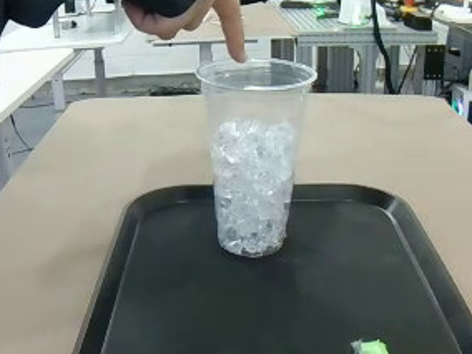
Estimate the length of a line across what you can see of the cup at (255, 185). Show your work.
Actual span ≈ 15.7 cm
Opposite edges: (255, 62), (255, 256)
Span in pixels = 256 - 62 = 194 px
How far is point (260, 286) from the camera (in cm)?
45.2
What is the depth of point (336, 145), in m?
0.70
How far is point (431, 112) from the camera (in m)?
0.81
